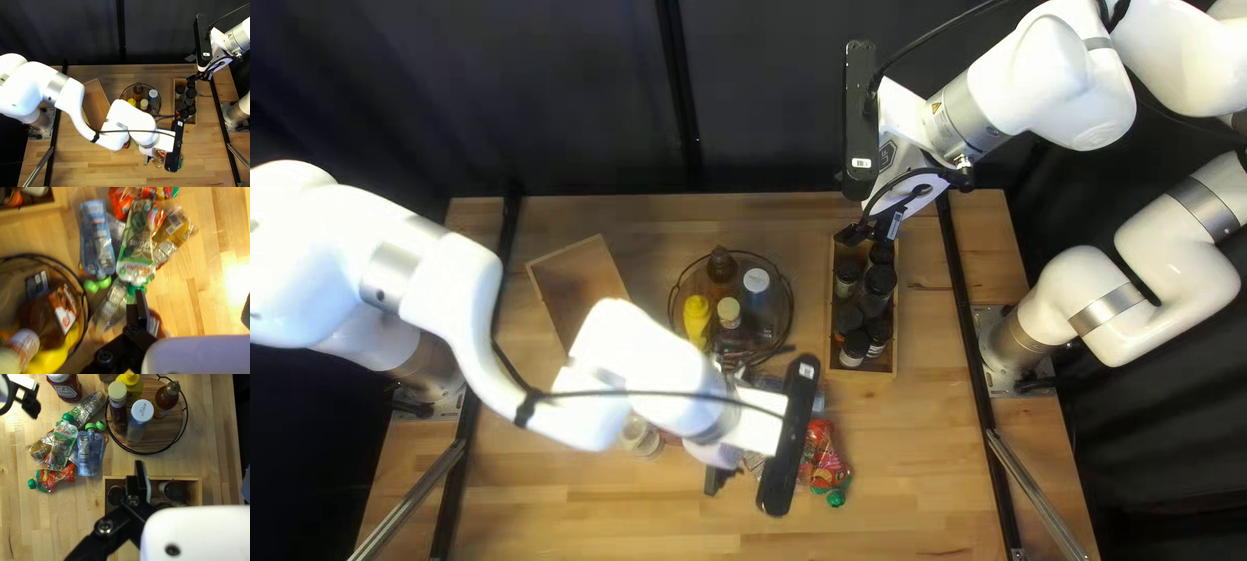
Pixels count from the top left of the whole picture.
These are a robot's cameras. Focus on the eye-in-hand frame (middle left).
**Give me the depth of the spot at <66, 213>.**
0.356 meters.

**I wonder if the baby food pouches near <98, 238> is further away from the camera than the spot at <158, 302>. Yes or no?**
No.

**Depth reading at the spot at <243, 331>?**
0.398 meters.

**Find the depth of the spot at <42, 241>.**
0.372 meters.

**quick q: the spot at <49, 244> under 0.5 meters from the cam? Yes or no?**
Yes.

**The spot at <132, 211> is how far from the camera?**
0.318 meters.

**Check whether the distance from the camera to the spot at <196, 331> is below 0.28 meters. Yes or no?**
No.

